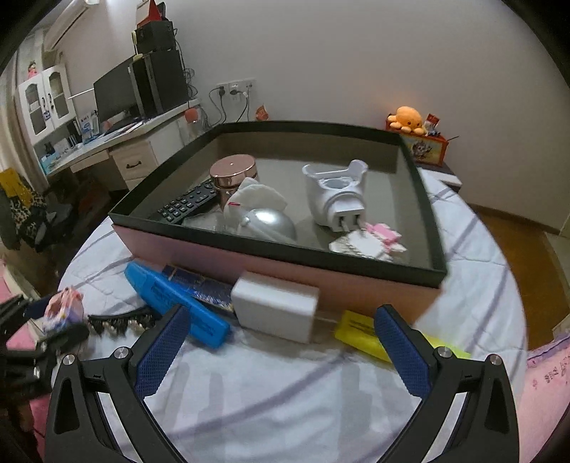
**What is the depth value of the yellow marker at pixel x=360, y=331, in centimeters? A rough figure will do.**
approx. 12 cm

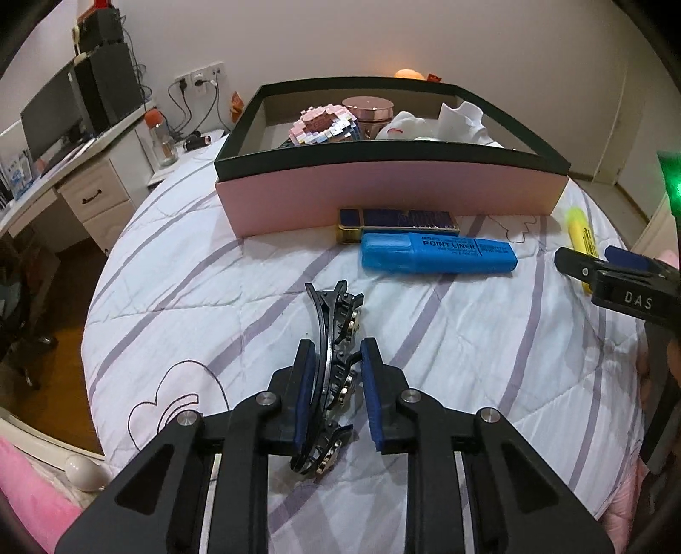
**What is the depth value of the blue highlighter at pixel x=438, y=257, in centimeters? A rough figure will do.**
approx. 14 cm

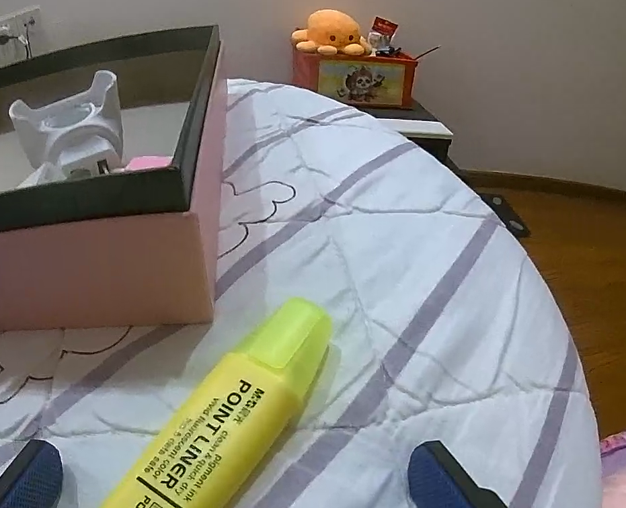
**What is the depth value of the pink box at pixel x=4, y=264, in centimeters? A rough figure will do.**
approx. 10 cm

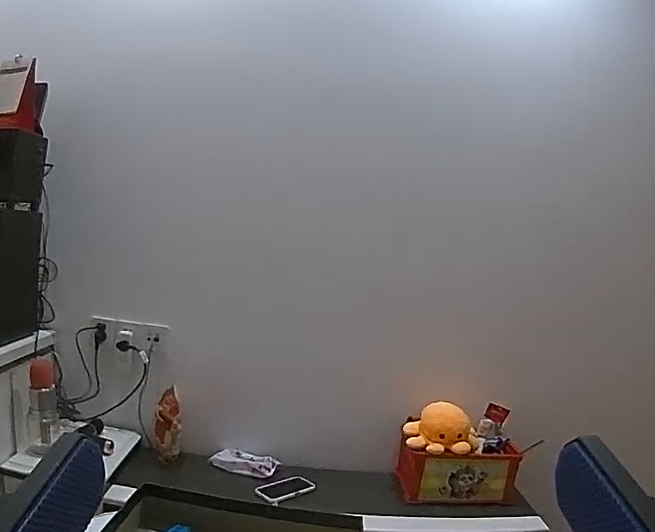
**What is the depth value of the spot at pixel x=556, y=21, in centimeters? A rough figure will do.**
approx. 157 cm

